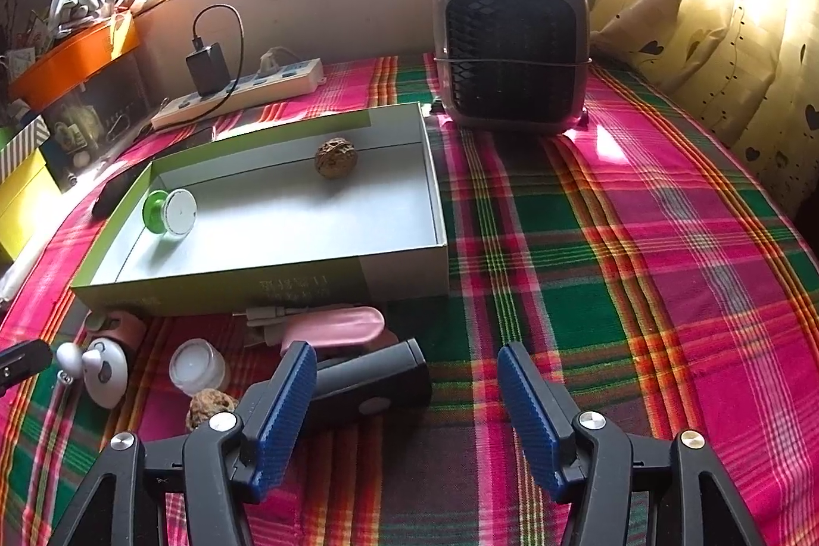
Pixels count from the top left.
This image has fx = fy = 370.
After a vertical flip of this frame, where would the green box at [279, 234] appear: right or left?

left

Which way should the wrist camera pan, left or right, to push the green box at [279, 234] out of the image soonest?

right

